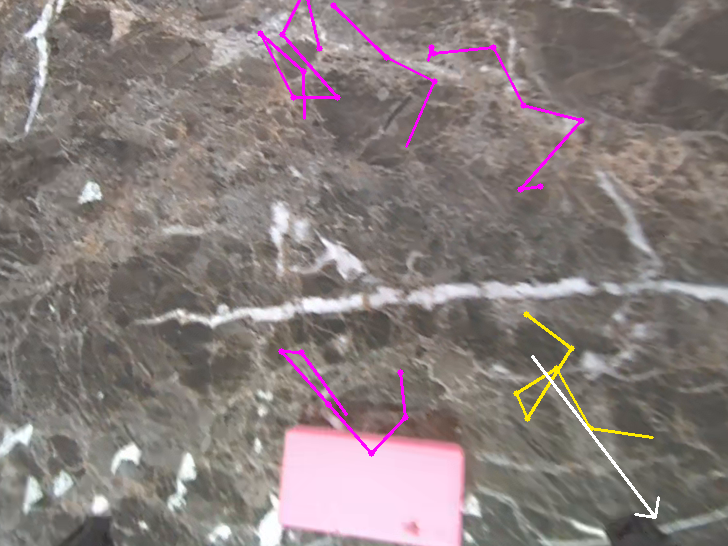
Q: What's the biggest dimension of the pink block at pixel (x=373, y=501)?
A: I make the pink block at pixel (x=373, y=501) about 2.4 inches.
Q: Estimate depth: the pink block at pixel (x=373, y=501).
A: That's 7.0 inches.
